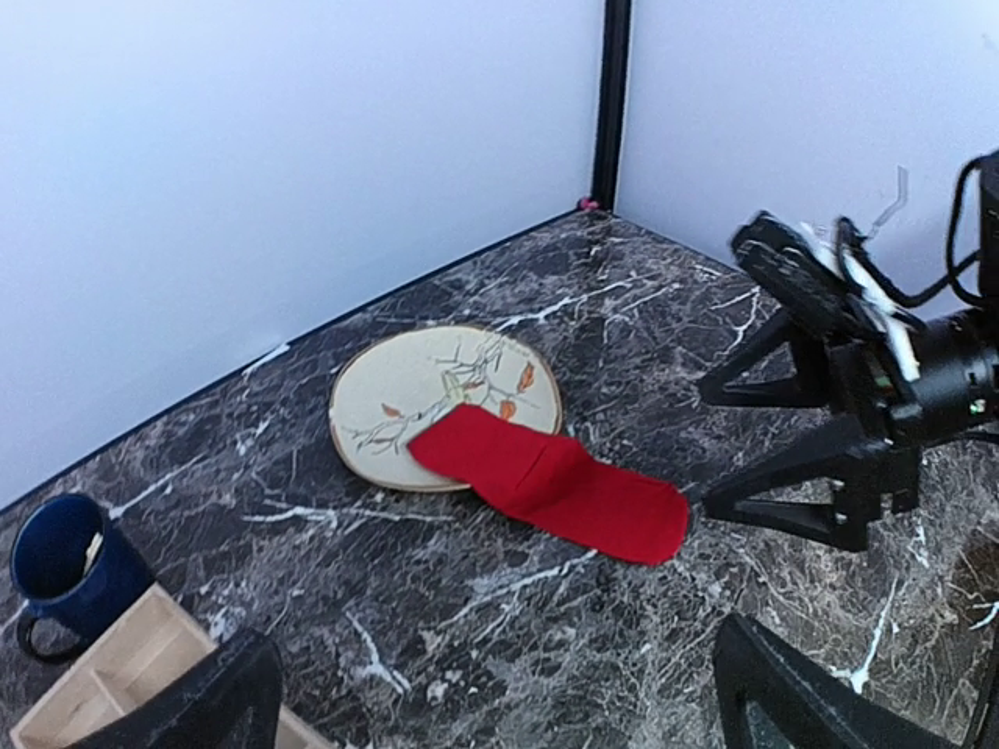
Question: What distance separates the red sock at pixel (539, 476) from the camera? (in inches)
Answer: about 15.2 inches

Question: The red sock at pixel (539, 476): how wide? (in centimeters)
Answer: about 6.9 centimeters

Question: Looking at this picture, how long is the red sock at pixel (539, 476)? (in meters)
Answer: about 0.217 meters

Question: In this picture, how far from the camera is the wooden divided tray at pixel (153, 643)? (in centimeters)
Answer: about 28.7 centimeters

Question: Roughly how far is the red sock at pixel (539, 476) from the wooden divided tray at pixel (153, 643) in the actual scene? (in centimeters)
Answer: about 30.5 centimeters

